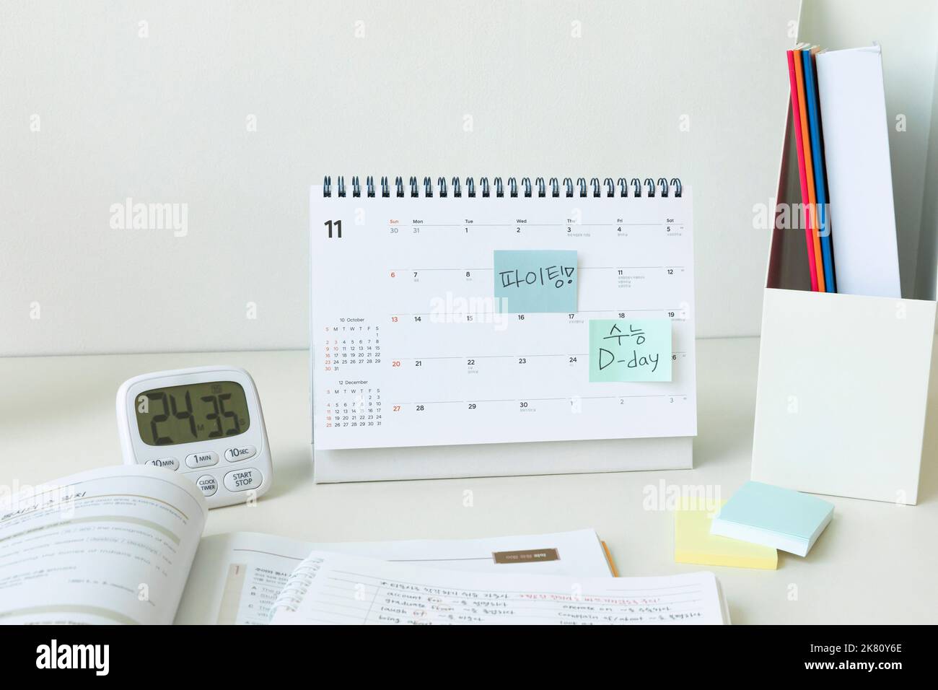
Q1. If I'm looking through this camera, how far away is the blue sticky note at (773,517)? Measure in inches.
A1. 30.7 in

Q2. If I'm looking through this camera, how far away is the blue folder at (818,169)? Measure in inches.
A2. 33.1 in

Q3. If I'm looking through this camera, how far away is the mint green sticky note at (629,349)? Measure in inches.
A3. 34.6 in

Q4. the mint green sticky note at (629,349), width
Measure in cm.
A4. 5.5 cm

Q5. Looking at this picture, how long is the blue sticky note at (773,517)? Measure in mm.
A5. 68 mm

